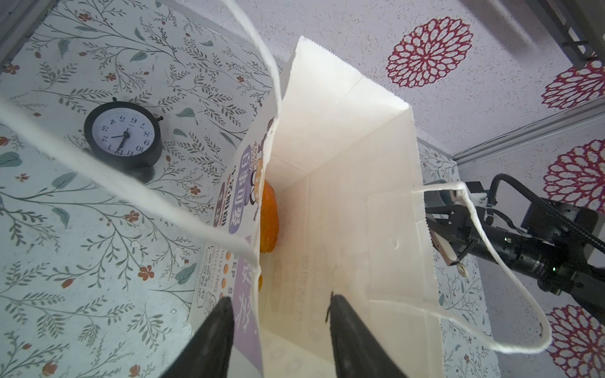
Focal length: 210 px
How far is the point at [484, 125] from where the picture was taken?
67.3cm or so.
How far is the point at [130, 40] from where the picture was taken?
36.8cm or so.
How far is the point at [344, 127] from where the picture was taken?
20.7cm or so.
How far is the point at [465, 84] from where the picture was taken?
55.6cm or so.
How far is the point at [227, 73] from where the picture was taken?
43.9cm or so.
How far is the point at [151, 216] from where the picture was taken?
30.9cm or so.
